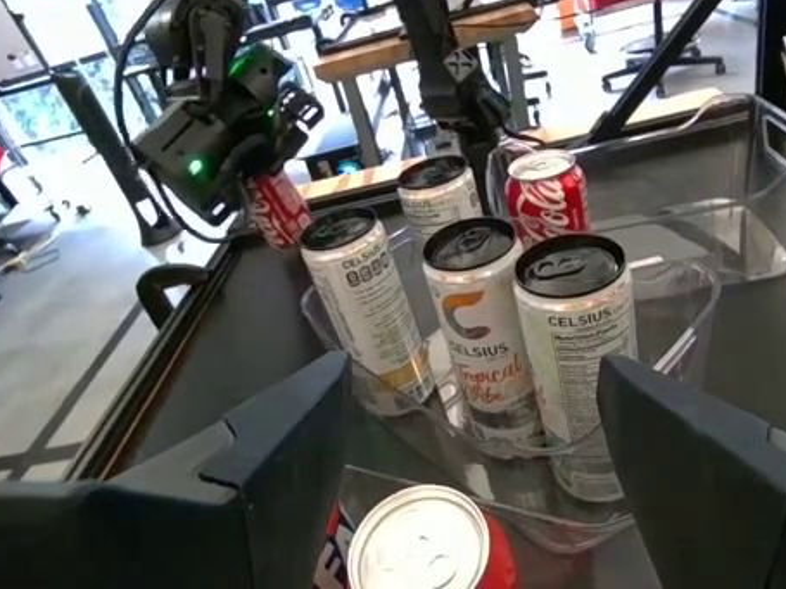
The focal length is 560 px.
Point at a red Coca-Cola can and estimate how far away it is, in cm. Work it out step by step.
Location: (546, 185)
Edge pixels: (508, 205), (586, 185)
Apparent size = sqrt((586 - 508)^2 + (205 - 185)^2) = 81 px
Actual size: about 6.5 cm
Distance = focal length * actual size / apparent size = 560 * 6.5 / 81 = 44.9 cm
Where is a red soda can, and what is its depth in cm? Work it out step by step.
Location: (431, 543)
Edge pixels: (354, 537), (507, 537)
Apparent size = 507 - 354 = 153 px
Actual size: about 5.9 cm
Distance = focal length * actual size / apparent size = 560 * 5.9 / 153 = 21.6 cm
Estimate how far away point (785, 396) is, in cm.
37.2
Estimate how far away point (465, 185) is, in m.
0.404
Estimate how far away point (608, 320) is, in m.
0.260
